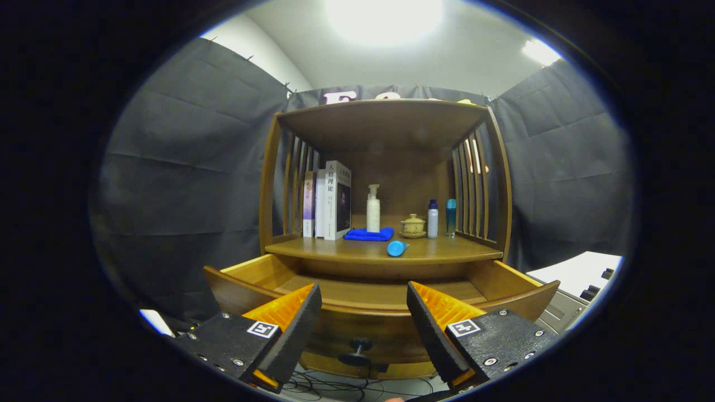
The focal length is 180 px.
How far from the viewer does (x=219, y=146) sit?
2.400 ft

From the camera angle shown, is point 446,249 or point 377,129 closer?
point 446,249

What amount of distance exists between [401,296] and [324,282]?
198mm

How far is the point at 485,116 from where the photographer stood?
31.9 centimetres

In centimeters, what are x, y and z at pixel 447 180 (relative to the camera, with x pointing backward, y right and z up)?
(-64.2, 32.3, 12.3)

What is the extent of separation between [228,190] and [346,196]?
2.377ft

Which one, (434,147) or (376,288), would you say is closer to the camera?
(376,288)

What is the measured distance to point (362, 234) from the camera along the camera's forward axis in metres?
0.535

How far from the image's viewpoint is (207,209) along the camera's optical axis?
2.262 feet

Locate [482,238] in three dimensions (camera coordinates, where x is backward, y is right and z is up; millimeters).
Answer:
(-389, 306, -86)

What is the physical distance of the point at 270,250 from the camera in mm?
370

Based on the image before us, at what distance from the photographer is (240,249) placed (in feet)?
2.836

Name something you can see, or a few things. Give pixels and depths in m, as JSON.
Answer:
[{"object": "drawer", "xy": [386, 290], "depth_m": 0.392}, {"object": "countertop", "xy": [447, 254], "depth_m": 0.331}, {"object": "white pump bottle", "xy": [373, 209], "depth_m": 0.579}, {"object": "blue cylinder", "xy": [397, 248], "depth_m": 0.333}, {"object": "cabinet", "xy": [386, 167], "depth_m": 0.683}, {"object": "folded blue cloth", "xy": [367, 236], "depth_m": 0.528}]

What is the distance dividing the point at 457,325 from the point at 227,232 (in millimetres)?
1083

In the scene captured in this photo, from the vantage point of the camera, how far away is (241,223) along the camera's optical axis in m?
0.889

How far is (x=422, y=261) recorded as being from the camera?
0.314 meters

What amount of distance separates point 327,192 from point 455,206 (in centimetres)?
41.0
